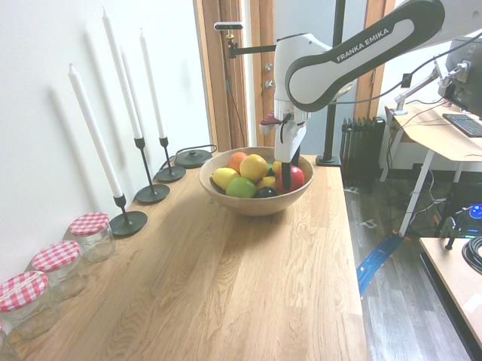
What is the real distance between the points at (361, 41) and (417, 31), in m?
0.074
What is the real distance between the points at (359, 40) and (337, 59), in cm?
4.0
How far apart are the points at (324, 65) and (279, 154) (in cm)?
21.3
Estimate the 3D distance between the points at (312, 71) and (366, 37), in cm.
9.2
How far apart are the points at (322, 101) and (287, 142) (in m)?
0.134
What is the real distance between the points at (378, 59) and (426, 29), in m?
0.068
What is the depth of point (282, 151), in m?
0.647
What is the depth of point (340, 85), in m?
0.500
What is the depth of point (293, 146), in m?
0.668
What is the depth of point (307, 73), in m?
0.510
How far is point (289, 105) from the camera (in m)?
0.651
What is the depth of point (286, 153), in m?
0.645
